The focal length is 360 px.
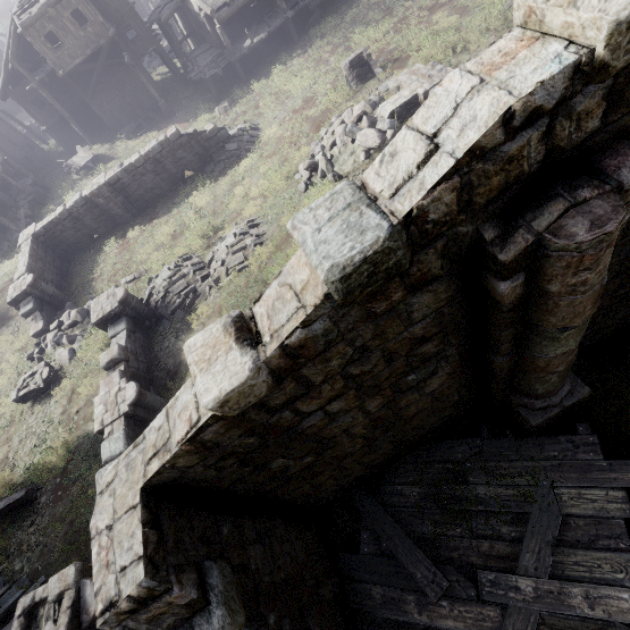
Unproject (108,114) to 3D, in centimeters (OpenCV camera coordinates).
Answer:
(-1740, -1686, 3063)

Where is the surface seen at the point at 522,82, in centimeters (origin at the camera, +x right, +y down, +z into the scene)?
(130, -146, 232)

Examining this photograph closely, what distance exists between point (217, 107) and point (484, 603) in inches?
1138

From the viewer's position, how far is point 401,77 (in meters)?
13.6

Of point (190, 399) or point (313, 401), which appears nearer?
point (190, 399)

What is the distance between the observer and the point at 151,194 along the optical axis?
2123 centimetres

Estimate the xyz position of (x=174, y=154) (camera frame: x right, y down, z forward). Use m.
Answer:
(-7.85, -8.89, 20.29)

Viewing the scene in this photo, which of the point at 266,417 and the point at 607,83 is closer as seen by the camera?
the point at 607,83

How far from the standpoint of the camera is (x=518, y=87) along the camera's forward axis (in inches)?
91.1

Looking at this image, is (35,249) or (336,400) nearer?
(336,400)

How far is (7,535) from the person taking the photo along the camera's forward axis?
1109cm

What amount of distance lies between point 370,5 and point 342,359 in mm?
28269

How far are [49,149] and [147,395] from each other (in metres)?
39.6

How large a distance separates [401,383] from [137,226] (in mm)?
20051

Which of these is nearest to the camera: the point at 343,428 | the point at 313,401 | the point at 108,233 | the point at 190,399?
the point at 190,399

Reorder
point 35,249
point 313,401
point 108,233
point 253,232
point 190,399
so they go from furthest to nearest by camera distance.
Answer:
1. point 108,233
2. point 35,249
3. point 253,232
4. point 313,401
5. point 190,399

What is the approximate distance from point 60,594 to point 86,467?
236 inches

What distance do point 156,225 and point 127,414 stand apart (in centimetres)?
1215

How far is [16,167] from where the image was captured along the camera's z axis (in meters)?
28.6

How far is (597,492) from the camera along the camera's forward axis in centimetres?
533

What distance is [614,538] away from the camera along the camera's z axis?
4.99m

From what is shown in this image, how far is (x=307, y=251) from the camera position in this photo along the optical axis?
2.77 meters

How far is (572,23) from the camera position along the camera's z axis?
2.28 m
